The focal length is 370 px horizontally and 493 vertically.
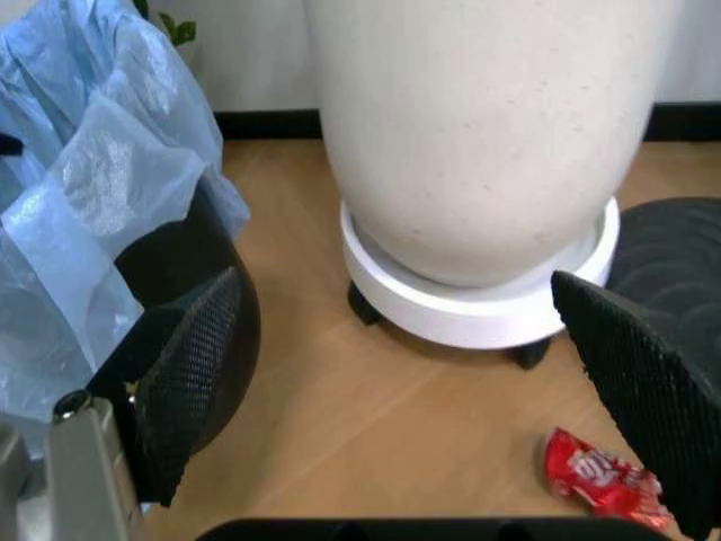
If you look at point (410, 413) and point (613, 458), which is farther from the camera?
point (410, 413)

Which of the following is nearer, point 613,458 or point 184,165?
point 184,165

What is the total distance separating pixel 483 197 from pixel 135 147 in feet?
0.903

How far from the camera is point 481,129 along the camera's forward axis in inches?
11.96

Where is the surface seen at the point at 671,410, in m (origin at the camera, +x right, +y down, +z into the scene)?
(0.066, 0.022, 0.076)

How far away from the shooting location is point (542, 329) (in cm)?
42.0

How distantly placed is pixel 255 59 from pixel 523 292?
30.33 inches

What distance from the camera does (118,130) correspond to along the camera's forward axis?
0.208 m

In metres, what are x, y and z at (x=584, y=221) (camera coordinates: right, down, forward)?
(0.228, -0.039, 0.366)

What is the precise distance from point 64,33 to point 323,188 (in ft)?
1.777

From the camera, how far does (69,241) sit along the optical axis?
7.41 inches

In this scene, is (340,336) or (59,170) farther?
(340,336)

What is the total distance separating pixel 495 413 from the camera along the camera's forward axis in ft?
1.470

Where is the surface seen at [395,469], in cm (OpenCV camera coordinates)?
(4.4, 17.1, 42.4)

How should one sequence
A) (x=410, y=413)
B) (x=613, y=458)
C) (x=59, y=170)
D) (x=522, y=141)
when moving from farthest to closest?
(x=410, y=413) → (x=613, y=458) → (x=522, y=141) → (x=59, y=170)

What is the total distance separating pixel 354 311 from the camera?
0.576 metres

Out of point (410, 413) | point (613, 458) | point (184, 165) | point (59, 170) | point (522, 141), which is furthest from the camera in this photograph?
point (410, 413)

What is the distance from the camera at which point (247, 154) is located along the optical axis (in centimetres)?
94.6

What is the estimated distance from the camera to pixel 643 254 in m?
0.492

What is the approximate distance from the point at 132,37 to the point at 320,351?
37.6cm

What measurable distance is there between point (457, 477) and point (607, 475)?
14.6 cm

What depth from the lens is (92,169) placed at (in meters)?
0.198

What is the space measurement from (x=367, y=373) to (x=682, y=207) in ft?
1.654
